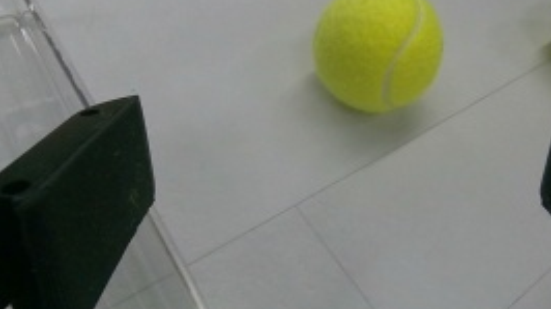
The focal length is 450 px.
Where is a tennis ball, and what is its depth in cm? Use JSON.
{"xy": [378, 36], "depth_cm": 20.2}
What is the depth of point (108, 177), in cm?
8.0
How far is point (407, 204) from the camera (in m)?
0.22
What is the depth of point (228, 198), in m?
0.20
